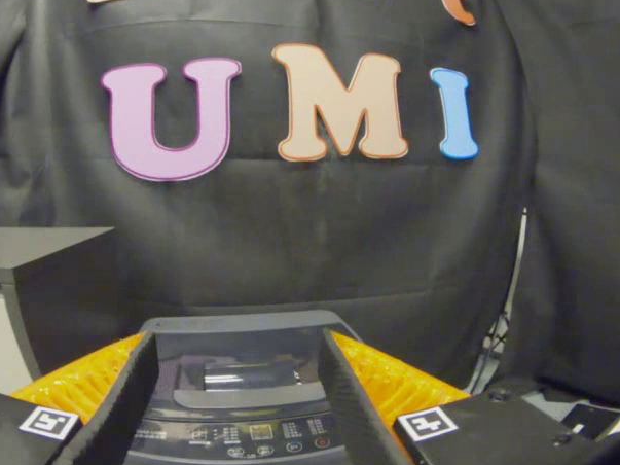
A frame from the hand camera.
which nearer the point at x=500, y=155 vs the black booth wall at x=304, y=237	The black booth wall at x=304, y=237
depth of the point at x=198, y=60	58.4 cm
the point at x=263, y=33 observed depth	61.5 cm
